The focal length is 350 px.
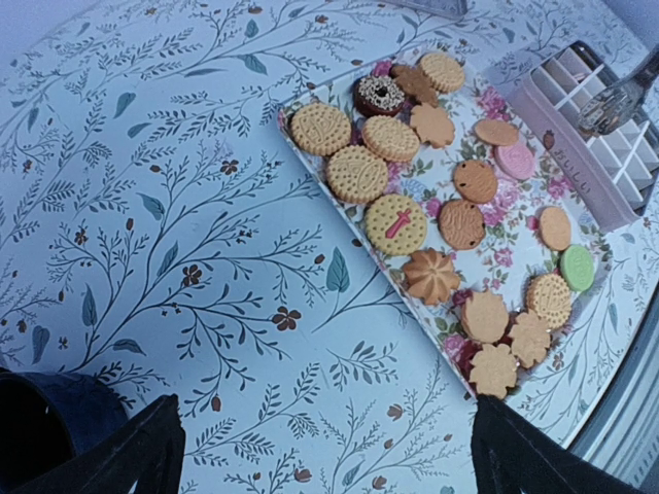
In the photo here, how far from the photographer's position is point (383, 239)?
0.835 feet

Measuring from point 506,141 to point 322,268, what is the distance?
0.680 ft

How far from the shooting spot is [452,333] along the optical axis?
247 millimetres

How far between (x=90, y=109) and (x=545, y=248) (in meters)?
0.447

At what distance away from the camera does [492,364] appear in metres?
0.229

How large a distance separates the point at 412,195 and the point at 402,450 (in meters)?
0.198

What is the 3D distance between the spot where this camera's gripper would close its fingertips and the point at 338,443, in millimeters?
156

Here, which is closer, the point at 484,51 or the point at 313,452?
the point at 313,452

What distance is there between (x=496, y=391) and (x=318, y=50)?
34.0 centimetres

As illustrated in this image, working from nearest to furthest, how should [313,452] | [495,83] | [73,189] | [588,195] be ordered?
[313,452], [73,189], [588,195], [495,83]

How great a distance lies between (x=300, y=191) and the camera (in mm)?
269

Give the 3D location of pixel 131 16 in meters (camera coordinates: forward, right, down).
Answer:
(0.309, -0.228, -0.264)

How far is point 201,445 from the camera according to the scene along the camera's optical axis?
0.210m

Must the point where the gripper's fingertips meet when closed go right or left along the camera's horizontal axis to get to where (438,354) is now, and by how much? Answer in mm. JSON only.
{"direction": "right", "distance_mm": 84}

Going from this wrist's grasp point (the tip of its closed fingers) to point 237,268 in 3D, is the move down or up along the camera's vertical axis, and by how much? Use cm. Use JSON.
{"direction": "up", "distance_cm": 3.3}

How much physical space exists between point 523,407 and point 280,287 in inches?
8.78

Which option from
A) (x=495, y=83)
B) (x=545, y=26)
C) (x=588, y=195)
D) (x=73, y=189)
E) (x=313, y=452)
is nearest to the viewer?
(x=313, y=452)

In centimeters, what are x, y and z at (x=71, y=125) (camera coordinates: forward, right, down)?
(26.5, -24.7, -11.4)

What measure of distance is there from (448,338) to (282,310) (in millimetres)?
125

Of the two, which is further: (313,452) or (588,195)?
(588,195)

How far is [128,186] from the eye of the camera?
10.07 inches

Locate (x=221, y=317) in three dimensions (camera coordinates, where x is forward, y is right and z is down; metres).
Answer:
(0.237, -0.074, 0.053)

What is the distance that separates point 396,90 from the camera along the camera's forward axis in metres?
0.287

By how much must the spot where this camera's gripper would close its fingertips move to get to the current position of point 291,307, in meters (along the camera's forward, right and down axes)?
(0.151, -0.025, -0.006)

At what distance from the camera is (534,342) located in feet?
0.777

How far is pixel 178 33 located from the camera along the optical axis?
0.305m

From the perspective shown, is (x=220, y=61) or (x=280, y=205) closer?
(x=280, y=205)
